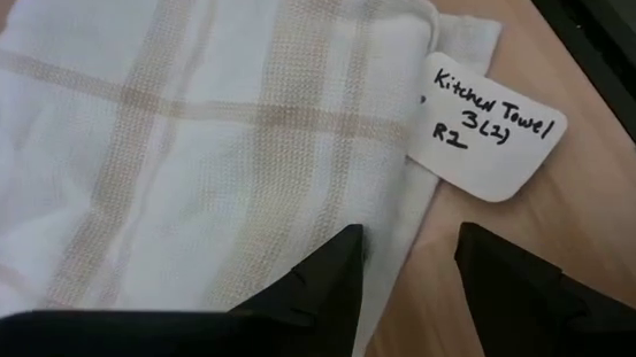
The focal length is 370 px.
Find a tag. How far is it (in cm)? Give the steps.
Pixel: (484, 131)
Opposite edges: (421, 106), (540, 165)
Span in the image = sqrt((540 - 421)^2 + (165 - 106)^2) = 133 px
Physical span: about 3.7 cm
Depth = focal length * physical span / span in the image = 370 * 3.7 / 133 = 10.3 cm
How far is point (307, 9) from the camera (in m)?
0.121
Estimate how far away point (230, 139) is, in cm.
12.0
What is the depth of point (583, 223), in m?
0.097
